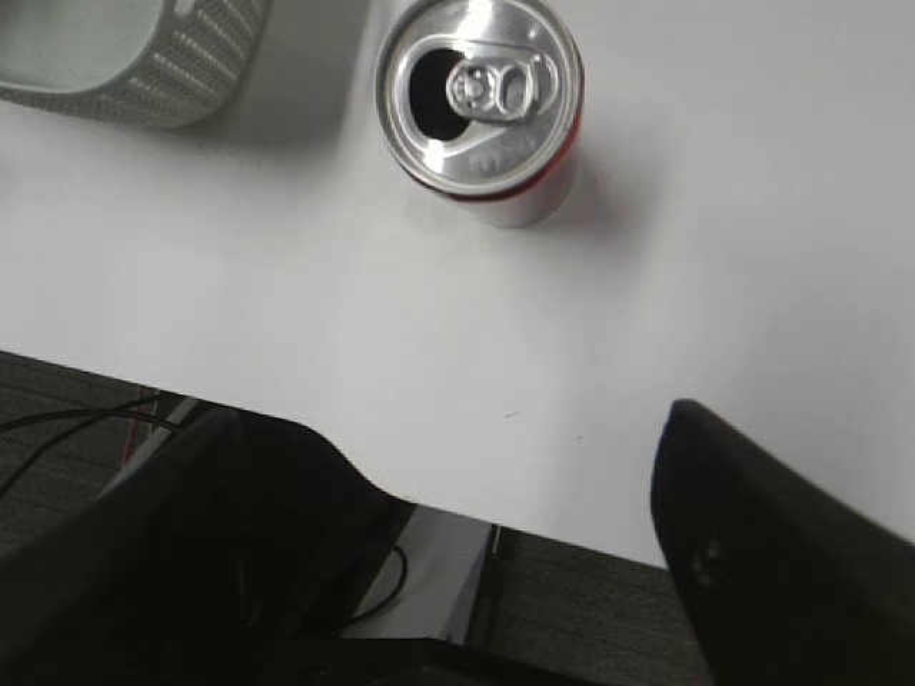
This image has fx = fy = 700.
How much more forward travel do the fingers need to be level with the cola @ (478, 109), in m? 0.091 m.
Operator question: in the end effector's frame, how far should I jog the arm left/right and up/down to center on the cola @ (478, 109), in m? 0.008 m to the right and 0.047 m up.
